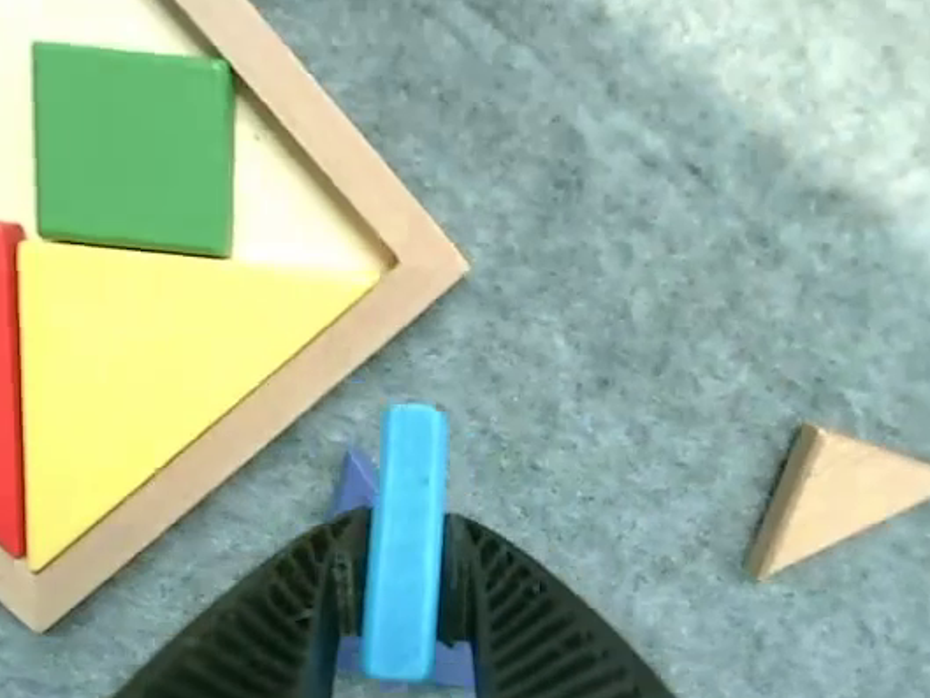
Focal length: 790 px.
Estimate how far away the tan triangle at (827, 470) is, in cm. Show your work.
Real size: about 2.5 cm
Edge pixels: (805, 425), (858, 534)
Apparent size = sqrt((858 - 805)^2 + (534 - 425)^2) = 121 px
Depth = focal length * real size / apparent size = 790 * 2.5 / 121 = 16.3 cm
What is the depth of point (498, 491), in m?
0.172
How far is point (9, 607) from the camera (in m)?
0.166
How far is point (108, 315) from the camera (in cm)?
15.3
